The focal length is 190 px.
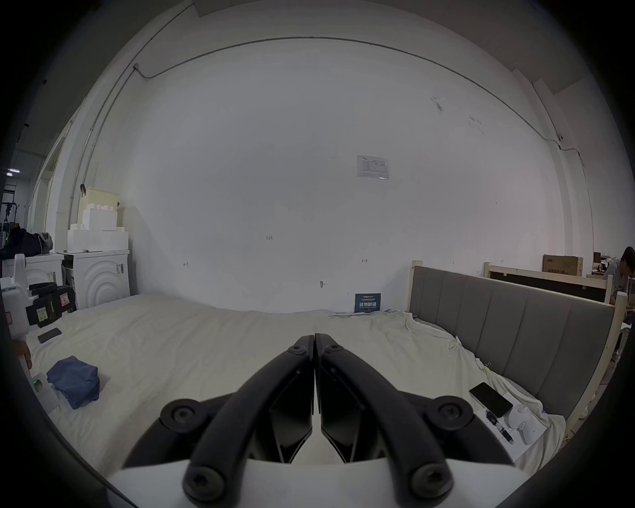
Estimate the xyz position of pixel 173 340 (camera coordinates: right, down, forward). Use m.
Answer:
(-0.607, 0.359, 0.584)

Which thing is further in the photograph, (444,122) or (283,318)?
(444,122)

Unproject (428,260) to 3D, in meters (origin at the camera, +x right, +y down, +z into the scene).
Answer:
(0.796, 0.040, 1.212)

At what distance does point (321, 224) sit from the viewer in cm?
118.3

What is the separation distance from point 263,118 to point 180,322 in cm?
145.5

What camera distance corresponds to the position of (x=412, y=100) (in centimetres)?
115.2

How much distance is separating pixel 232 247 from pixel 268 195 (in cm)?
41.8

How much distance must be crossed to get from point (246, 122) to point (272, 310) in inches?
54.93

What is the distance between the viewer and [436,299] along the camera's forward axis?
0.82 meters

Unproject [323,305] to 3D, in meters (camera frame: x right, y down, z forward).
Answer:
(0.039, 0.331, 1.198)

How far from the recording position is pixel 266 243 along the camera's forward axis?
1175 mm

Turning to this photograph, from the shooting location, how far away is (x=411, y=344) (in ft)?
2.19

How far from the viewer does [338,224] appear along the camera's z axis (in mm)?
1187

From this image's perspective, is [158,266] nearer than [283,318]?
No

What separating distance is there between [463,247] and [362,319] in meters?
1.03

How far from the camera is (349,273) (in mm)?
1199

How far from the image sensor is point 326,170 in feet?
3.84

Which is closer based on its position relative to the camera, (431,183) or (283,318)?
(283,318)

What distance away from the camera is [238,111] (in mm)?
1124

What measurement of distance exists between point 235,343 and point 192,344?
185mm

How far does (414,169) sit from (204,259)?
1.64 meters
